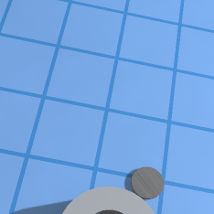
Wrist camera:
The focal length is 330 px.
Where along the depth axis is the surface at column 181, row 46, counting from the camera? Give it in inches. 10 in
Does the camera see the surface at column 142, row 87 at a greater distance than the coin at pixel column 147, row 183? yes
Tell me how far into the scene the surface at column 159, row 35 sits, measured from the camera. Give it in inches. 11 in
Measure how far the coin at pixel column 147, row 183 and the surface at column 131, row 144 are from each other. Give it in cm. 3 cm
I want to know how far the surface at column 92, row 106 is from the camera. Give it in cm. 23 cm
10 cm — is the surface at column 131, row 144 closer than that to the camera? no
